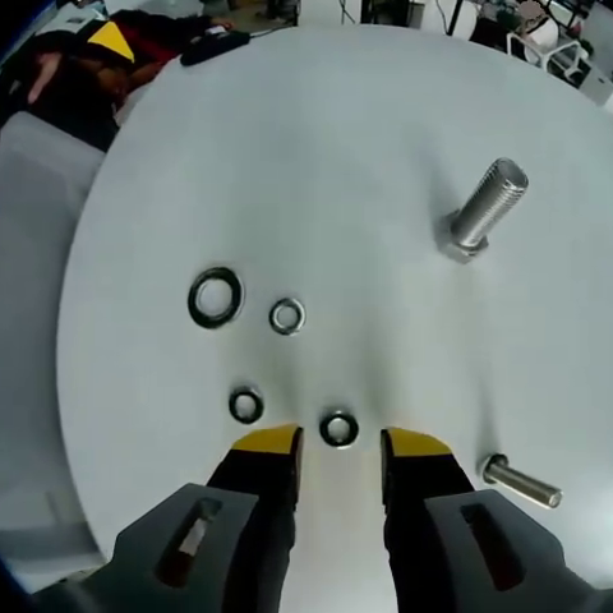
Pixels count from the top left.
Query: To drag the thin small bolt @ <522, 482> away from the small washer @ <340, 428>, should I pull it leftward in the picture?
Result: no
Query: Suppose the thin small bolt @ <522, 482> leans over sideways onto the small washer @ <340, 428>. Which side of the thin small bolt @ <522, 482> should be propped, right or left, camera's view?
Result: left
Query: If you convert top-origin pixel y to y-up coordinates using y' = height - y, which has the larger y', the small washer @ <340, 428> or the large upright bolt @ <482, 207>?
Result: the large upright bolt
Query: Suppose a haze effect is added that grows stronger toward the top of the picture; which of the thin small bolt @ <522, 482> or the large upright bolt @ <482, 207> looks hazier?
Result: the large upright bolt
